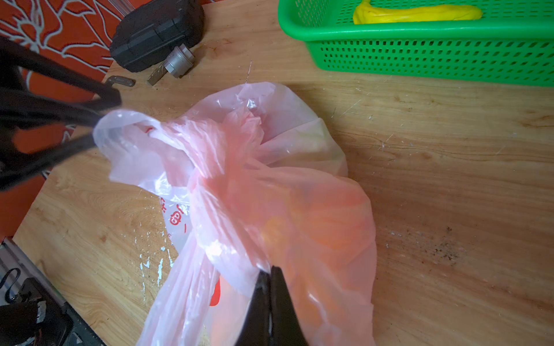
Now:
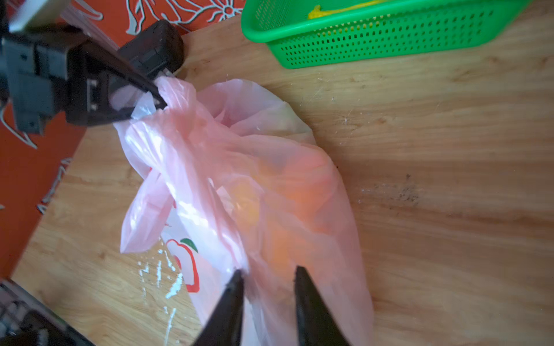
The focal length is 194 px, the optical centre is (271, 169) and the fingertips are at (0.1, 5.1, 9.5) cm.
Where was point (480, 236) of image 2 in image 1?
[527, 320]
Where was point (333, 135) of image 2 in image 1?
[367, 161]
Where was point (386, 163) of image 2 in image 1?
[425, 209]
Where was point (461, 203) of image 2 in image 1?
[509, 276]
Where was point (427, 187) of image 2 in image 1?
[470, 248]
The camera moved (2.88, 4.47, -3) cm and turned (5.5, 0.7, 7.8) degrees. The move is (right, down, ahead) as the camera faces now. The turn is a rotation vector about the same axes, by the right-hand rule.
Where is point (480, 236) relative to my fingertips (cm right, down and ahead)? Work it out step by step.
In image 1: (527, 320)
Lens distortion: small
Without the rotation = (527, 320) rotated by (-5.5, -0.7, -7.8) degrees = (560, 310)
Parallax in x = 560 - 480 = 80 px
Pixels from centre = 560 - 271 = 289 px
Depth = (focal length * move right - pixels from centre * move ahead) / parallax = (194 * 2.88 - 289 * (-3)) / 80 = (558.72 - (-867)) / 80 = 1425.72 / 80 = 17.8 cm
Right of the camera ~ 19.3 cm
Down from the camera ~ 5.7 cm
Offset = (right, down, depth) - fingertips = (19.3, 5.7, 17.8) - (0.1, 5.1, 9.5) = (19.2, 0.6, 8.3) cm
Between the fingers? no
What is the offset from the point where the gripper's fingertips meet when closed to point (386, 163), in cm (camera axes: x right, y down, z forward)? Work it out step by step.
In image 1: (425, 209)
Lens distortion: small, but non-square pixels can throw off triangulation
Estimated depth ~ 24.4 cm
Right of the camera = (x - centre x) * depth / focal length = (386 - 271) * 24.4 / 194 = 14.5 cm
Down from the camera = (y - centre y) * depth / focal length = (163 - 169) * 24.4 / 194 = -0.8 cm
Offset = (right, down, depth) - fingertips = (14.5, -0.8, 24.4) - (0.1, 5.1, 9.5) = (14.4, -5.9, 14.9) cm
Between the fingers? no
